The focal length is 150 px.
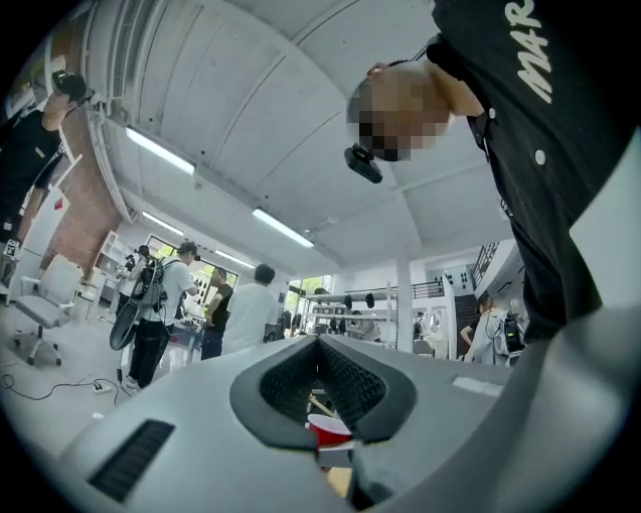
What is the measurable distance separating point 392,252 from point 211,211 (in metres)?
4.140

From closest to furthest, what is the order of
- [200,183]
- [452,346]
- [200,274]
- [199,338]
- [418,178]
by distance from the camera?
[199,338] → [418,178] → [200,183] → [452,346] → [200,274]

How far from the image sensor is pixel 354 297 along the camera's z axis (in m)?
3.009

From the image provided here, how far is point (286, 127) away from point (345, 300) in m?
2.870

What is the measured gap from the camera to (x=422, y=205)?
207.6cm

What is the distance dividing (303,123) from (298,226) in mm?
1890

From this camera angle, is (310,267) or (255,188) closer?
(255,188)

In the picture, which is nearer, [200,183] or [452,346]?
[200,183]

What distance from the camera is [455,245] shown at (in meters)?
2.450

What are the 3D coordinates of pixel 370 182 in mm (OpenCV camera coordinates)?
(678, -994, 1892)

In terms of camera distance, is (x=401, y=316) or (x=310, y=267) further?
(x=310, y=267)

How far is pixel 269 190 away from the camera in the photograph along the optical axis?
227.6 cm

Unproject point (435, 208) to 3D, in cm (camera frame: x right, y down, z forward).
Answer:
(183.0, -77.6, 204.8)

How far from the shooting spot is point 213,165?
6.155 feet

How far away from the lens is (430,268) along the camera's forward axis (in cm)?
833.2

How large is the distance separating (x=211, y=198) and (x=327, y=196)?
89.52 inches

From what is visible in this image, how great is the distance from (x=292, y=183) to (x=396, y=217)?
176.0 centimetres

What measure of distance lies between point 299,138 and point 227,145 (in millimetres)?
1001

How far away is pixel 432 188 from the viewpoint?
177.6 cm

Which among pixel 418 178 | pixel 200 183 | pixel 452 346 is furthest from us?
pixel 452 346

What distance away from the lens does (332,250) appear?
145.65 inches

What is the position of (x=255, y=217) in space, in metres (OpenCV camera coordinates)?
(-1.344, -0.810, 2.951)

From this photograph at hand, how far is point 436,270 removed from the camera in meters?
8.193
